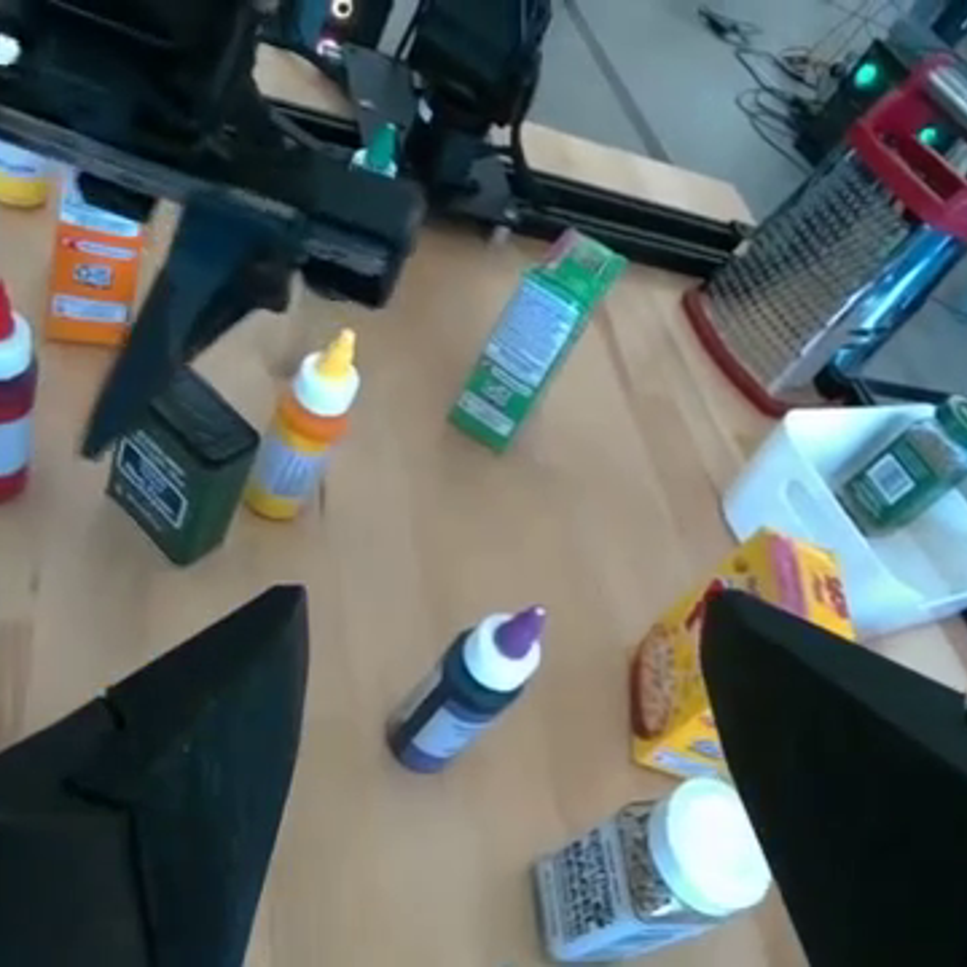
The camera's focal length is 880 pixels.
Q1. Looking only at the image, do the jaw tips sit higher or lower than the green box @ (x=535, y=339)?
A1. lower

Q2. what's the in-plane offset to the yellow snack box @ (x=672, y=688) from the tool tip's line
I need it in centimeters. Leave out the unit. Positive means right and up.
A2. (10.7, -19.1)

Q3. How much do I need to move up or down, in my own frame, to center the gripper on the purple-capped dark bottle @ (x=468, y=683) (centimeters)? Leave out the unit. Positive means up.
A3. -13.9

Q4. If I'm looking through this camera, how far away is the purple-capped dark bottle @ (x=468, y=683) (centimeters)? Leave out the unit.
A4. 34.2

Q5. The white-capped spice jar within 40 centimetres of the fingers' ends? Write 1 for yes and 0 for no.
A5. 1

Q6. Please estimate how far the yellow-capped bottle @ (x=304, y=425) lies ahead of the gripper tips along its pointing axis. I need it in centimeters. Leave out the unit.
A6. 28.5

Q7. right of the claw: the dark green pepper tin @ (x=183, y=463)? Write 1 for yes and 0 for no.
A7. 0

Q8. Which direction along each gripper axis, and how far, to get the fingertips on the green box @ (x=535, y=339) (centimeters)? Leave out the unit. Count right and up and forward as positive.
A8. (4.5, -4.0, 37.9)

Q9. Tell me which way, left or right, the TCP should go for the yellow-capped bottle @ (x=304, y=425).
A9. left

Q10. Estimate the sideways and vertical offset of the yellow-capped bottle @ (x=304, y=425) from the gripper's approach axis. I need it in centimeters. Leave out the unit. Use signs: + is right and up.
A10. (-6.9, -6.1)

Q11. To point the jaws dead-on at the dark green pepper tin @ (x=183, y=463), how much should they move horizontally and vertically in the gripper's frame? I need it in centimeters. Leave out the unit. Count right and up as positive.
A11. (-11.5, -6.6)

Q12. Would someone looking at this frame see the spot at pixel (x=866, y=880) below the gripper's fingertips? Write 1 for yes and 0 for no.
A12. 1

